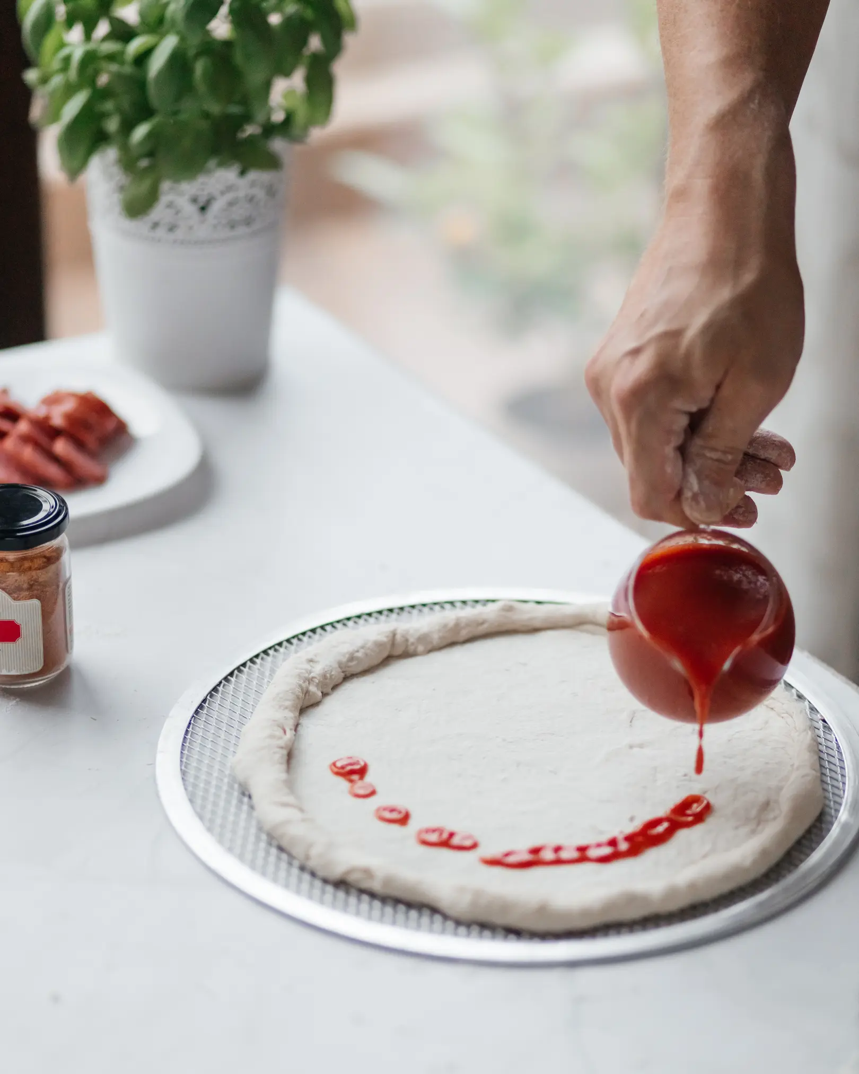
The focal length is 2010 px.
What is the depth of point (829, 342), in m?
1.153
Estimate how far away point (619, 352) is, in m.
0.893
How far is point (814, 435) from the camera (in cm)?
117.5
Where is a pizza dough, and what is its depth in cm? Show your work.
Location: (518, 769)
Edges: (243, 735), (818, 808)
Apparent span = sqrt((818 - 243)^2 + (808 - 735)^2) = 580 px
Physical span: about 26.9 cm
Depth = focal length * physical span / apparent span = 2010 * 26.9 / 580 = 93.2 cm
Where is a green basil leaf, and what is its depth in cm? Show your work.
Location: (77, 132)
Edges: (71, 179), (84, 89)
Apparent span = sqrt((84 - 71)^2 + (179 - 89)^2) = 91 px
Physical span: about 5.4 cm
Depth = focal length * physical span / apparent span = 2010 * 5.4 / 91 = 119.3 cm
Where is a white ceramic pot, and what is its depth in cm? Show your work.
Location: (190, 273)
Edges: (173, 183), (211, 389)
Apparent span = sqrt((211 - 173)^2 + (389 - 183)^2) = 209 px
Physical span: about 13.6 cm
Depth = focal length * physical span / apparent span = 2010 * 13.6 / 209 = 130.8 cm
